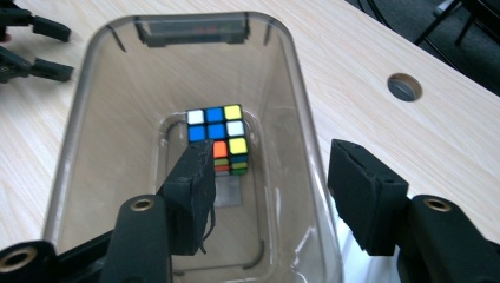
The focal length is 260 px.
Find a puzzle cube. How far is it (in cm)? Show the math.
Position in the image: (216, 124)
Edge pixels: (213, 108), (221, 173)
Apparent span = sqrt((221 - 213)^2 + (173 - 108)^2) = 65 px
Real span ≈ 6.8 cm
Distance from the camera = focal length * real span / apparent span = 260 * 6.8 / 65 = 27.2 cm
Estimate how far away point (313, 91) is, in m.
0.35
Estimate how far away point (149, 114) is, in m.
0.31
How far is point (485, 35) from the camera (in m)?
1.30
